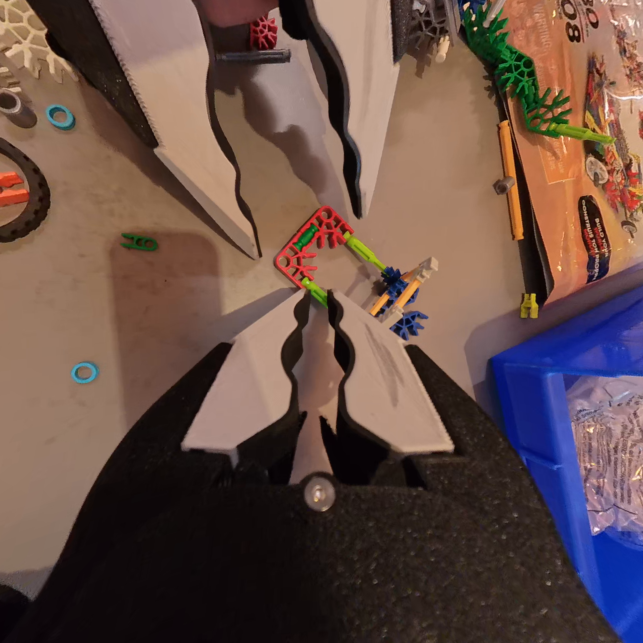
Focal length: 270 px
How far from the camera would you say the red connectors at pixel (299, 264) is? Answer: Somewhere near 15.5cm.
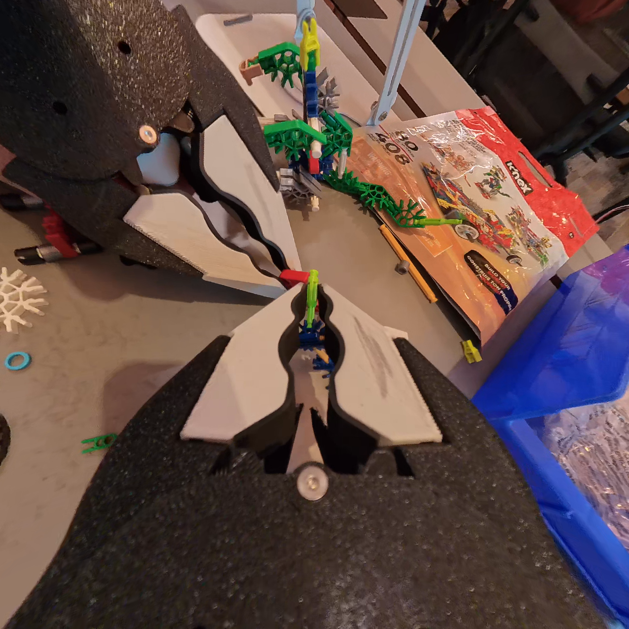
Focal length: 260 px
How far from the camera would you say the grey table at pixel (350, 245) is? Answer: Somewhere near 23.5cm.
